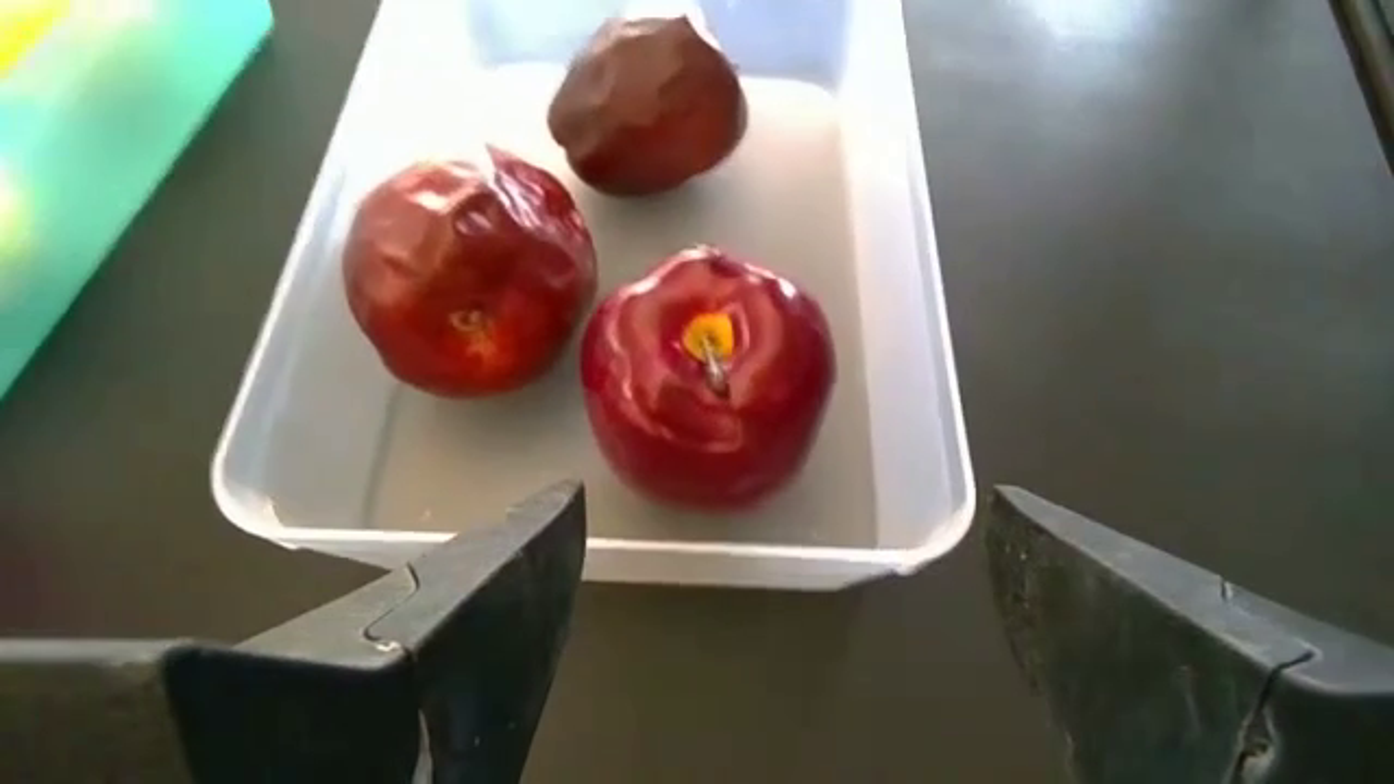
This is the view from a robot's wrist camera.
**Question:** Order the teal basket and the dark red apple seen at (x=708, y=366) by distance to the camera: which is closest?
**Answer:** dark red apple

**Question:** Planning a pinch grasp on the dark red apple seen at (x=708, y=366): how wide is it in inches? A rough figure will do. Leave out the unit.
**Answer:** 3

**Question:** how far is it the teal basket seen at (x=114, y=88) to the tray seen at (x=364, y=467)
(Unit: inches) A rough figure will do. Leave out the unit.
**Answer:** 7

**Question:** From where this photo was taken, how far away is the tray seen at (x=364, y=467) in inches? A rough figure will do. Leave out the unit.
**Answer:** 9

